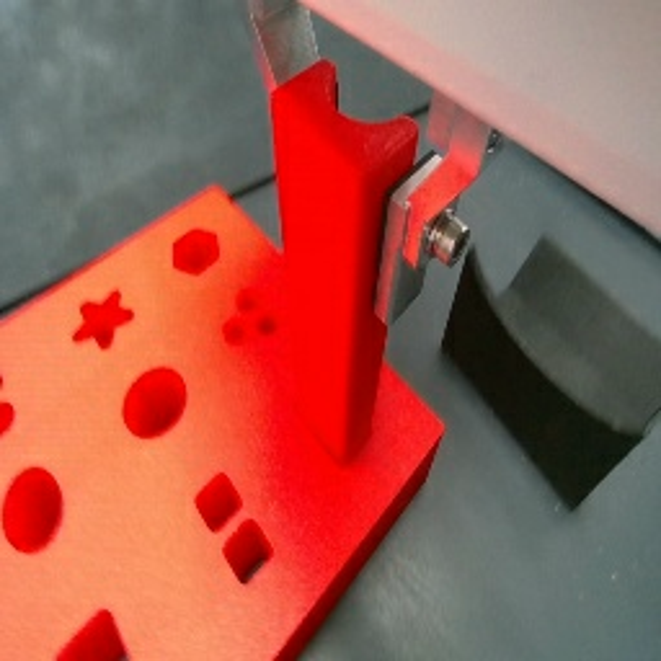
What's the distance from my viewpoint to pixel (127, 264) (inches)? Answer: 11.2
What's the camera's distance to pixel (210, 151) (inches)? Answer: 15.0
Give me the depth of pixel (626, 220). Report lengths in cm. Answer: 38.3
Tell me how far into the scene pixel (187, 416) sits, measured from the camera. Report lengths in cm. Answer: 22.7
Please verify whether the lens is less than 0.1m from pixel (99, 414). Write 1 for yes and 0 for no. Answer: 0
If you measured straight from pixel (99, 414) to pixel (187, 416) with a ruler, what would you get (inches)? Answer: 2.0
